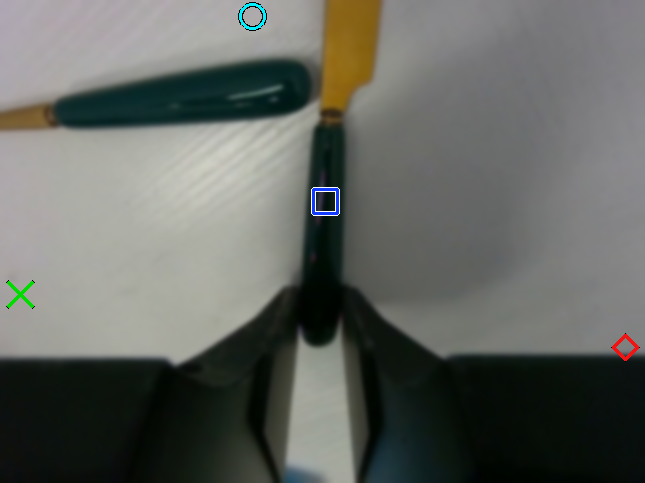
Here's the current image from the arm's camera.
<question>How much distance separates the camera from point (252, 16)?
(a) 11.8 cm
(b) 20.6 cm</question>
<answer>a</answer>
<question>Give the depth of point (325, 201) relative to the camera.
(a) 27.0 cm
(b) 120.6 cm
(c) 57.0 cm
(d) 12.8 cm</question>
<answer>d</answer>
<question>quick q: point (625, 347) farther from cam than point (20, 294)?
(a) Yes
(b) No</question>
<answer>b</answer>
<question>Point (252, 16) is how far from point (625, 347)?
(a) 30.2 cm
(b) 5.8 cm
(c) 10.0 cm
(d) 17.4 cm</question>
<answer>d</answer>
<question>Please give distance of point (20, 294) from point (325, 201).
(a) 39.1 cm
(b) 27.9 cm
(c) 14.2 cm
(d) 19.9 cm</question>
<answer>c</answer>
